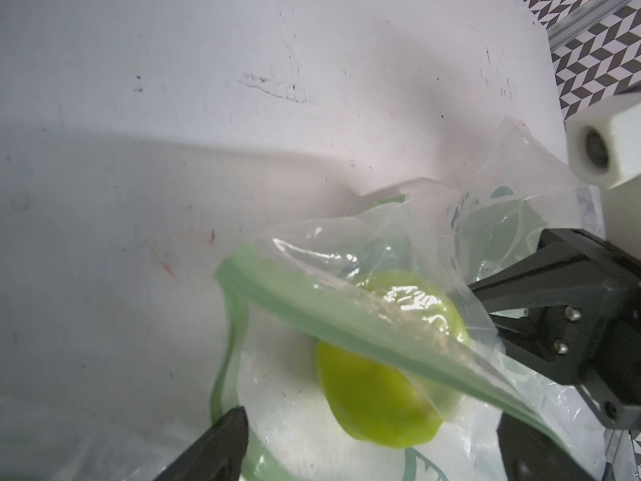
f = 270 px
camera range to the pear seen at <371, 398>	0.112 m.
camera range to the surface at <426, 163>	0.232 m.
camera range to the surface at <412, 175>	0.217 m.
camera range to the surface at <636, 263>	0.123 m.
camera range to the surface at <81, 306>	0.102 m.
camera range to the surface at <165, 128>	0.126 m.
